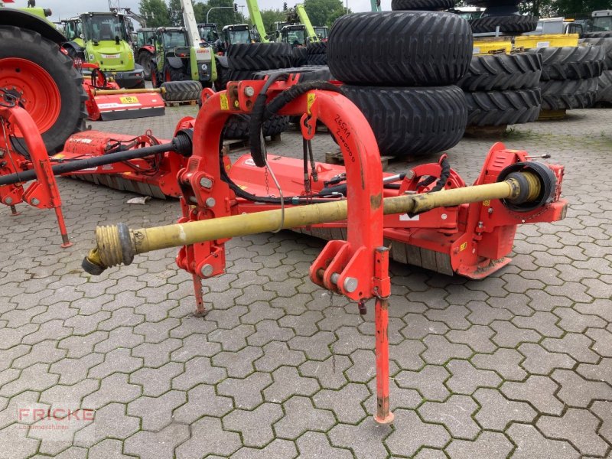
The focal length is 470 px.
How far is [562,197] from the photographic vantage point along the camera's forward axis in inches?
176

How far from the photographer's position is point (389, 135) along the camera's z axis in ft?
16.8

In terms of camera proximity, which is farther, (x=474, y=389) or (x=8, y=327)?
(x=8, y=327)

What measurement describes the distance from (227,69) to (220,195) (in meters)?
11.8

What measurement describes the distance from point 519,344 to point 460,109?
343 centimetres

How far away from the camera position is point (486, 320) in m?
2.62

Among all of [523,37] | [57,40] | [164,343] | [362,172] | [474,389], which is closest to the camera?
[362,172]

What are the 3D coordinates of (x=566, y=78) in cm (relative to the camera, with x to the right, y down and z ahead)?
(418, -242, 761)

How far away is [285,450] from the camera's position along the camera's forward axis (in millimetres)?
1855

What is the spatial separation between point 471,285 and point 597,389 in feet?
3.26

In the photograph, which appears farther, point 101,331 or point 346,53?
point 346,53

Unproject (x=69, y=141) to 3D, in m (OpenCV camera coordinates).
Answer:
(-2.54, -0.94, 5.10)

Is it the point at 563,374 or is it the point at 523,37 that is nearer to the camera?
the point at 563,374

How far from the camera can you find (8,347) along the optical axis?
256 cm

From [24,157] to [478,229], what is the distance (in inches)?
153

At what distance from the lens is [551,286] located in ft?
9.61

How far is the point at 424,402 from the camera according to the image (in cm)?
206

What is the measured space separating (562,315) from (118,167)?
3.69 metres

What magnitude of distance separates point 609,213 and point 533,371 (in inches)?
97.8

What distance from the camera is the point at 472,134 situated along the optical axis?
7.43 meters

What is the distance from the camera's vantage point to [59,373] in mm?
2348

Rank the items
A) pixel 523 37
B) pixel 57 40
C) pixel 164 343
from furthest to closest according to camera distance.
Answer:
pixel 523 37 → pixel 57 40 → pixel 164 343

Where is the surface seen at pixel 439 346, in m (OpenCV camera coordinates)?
(0.68, 0.60, 2.42)
